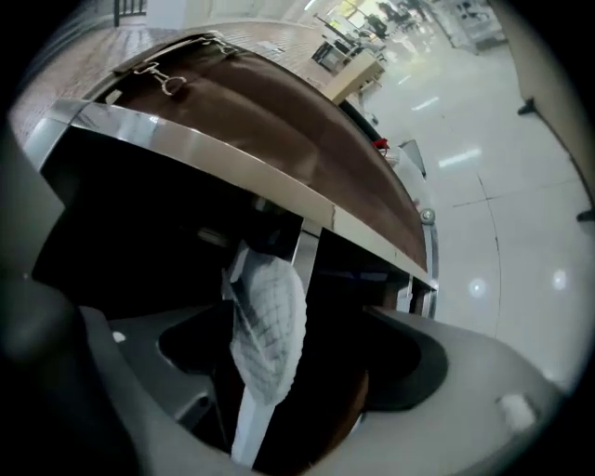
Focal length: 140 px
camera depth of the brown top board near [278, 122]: 15 cm
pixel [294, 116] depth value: 16 cm
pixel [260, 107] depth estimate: 14 cm
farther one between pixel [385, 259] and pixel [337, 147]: pixel [337, 147]
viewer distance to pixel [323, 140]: 19 cm
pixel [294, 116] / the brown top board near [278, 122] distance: 3 cm
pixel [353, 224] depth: 13 cm
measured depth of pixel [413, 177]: 49 cm
